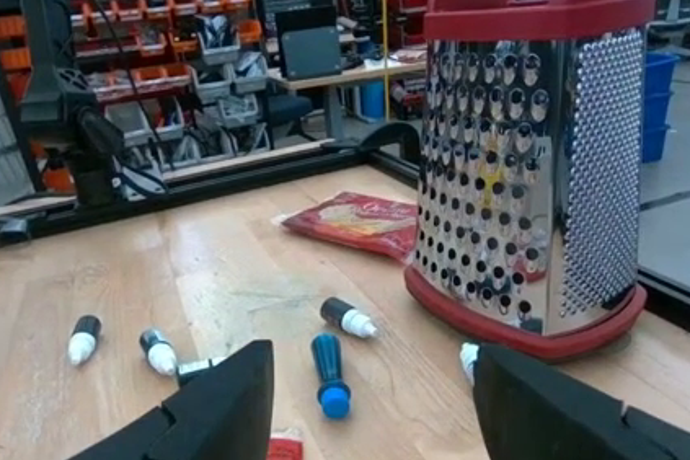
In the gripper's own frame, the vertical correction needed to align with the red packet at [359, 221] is 9 cm down.
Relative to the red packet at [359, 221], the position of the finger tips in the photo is lower.
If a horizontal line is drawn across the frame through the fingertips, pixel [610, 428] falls below it.
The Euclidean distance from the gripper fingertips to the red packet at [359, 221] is 44 cm.
